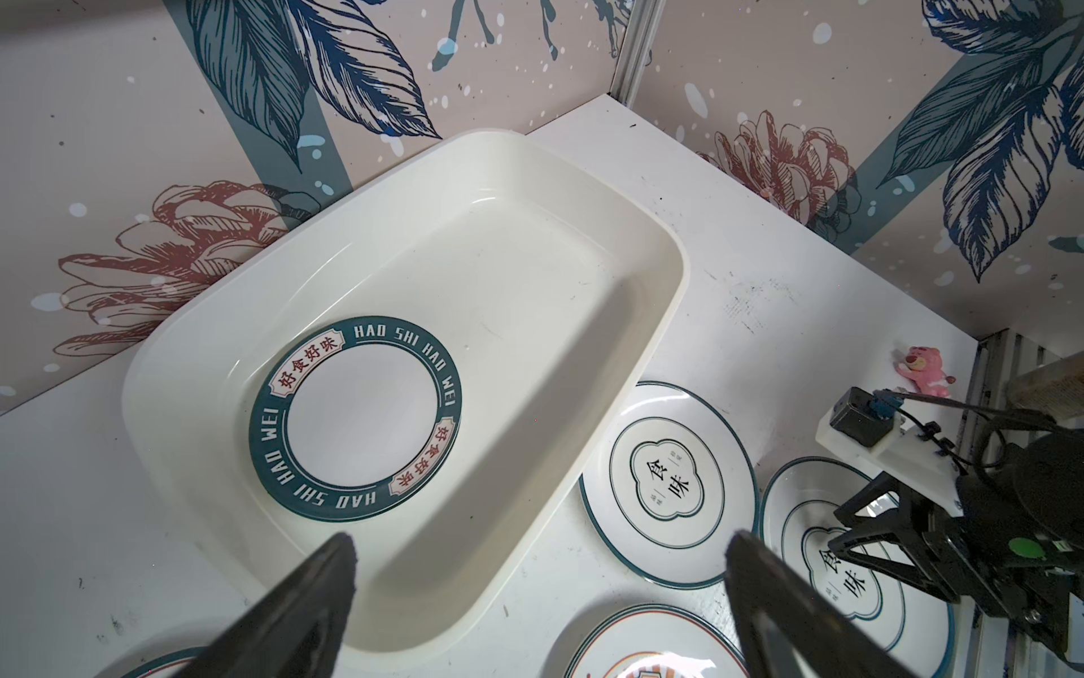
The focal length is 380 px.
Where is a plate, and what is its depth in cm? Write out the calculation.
Position in the image: (668, 483)
Edges: (626, 564), (720, 414)
Size in the image = sqrt((720 - 626)**2 + (564 - 414)**2) = 177 px
Physical size ~ 17.5 cm
Distance from the camera = focal length * physical size / size in the image = 380 * 17.5 / 177 = 37.6 cm
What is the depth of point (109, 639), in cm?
27.2
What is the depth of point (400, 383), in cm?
38.5
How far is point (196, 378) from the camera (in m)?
0.321
